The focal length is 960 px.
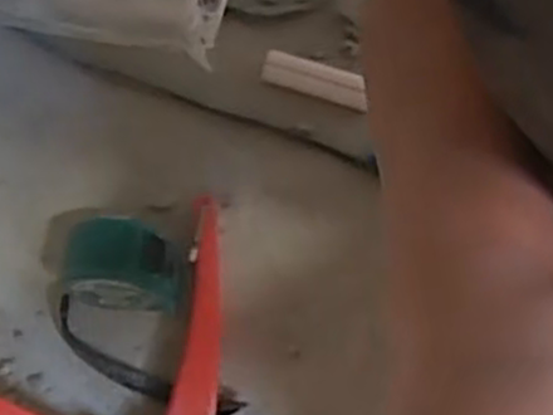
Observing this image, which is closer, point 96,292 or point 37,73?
point 96,292

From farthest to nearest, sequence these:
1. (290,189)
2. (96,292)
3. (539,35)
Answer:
(290,189)
(96,292)
(539,35)

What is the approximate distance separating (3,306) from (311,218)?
0.19 metres

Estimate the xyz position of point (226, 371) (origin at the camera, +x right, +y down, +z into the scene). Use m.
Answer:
(-0.028, 0.092, 0.540)

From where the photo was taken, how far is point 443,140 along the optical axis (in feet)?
0.96

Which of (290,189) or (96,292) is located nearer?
(96,292)

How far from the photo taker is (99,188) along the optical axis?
23.01 inches

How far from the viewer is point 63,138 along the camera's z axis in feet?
1.97

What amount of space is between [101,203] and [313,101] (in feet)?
0.48

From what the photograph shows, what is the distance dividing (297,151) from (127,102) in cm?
11.2

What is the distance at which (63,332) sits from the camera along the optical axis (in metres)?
0.55

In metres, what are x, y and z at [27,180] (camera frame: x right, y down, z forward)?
(-0.156, -0.017, 0.588)

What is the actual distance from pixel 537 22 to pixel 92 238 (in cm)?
35.7

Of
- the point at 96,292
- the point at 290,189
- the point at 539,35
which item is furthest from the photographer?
the point at 290,189

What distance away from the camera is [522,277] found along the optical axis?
0.24m

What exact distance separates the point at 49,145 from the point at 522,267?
0.41m

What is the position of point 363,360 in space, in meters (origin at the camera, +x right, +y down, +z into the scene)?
(0.048, 0.086, 0.553)

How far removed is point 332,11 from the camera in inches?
25.07

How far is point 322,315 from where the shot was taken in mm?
559

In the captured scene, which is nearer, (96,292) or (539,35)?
(539,35)

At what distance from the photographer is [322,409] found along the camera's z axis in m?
0.54

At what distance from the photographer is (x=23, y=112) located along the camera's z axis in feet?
1.98

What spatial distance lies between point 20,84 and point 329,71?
198mm
